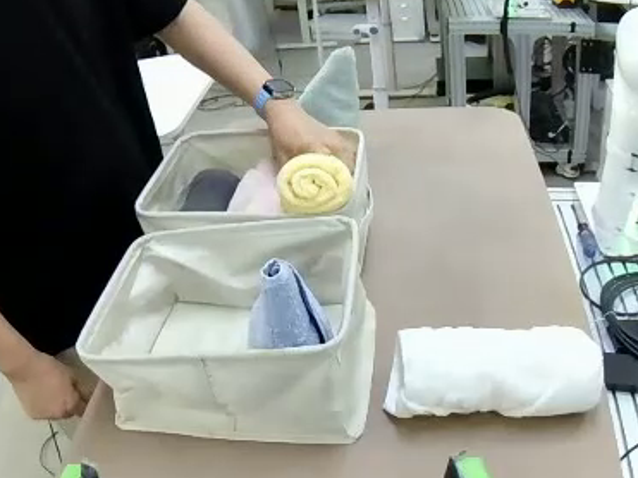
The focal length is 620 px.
**Question:** What distance separates the dark grey roll at pixel (210, 193) from the camera in inches? Answer in JSON.
**Answer:** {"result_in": 34.7}

**Question:** What distance separates the pink roll at pixel (255, 193) from the camera in inches? Answer in JSON.
**Answer:** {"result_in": 33.6}

**Question:** What distance separates the spot at (599, 441) from the camera in inches? Answer in JSON.
**Answer:** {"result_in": 22.6}

**Question:** What distance separates the spot at (492, 78) from the camera in inches? Answer in JSON.
**Answer:** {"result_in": 127.3}

**Question:** What distance separates the spot at (238, 318) from the camera in inches? Answer in JSON.
**Answer:** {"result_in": 30.2}

**Question:** What distance separates the spot at (602, 389) from the camera in inches? Answer in JSON.
**Answer:** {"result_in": 23.1}

